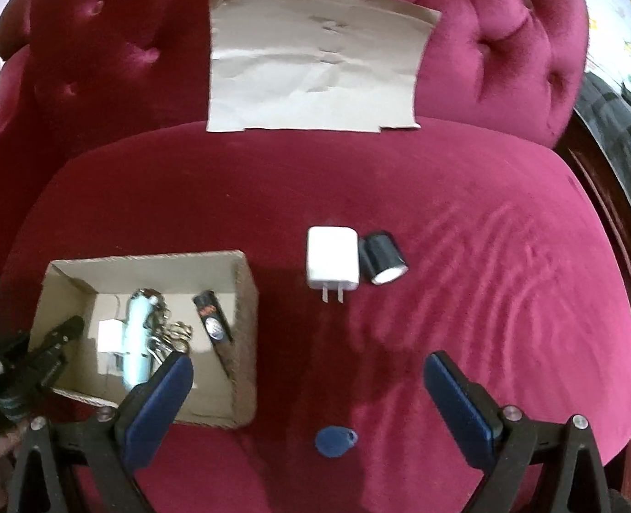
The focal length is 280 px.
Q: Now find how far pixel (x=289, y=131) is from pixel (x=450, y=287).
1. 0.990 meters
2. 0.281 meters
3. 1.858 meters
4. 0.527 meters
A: 2
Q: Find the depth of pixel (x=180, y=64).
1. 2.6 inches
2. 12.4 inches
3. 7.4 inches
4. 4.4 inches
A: 2
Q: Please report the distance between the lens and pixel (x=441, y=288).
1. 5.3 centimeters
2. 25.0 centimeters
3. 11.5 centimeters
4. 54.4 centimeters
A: 2
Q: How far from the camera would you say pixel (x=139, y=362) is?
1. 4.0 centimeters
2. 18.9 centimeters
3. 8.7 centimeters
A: 2
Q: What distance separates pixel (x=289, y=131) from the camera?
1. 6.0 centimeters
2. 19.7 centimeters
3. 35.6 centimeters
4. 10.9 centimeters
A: 3
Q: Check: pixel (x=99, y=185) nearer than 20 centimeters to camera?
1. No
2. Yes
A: 1
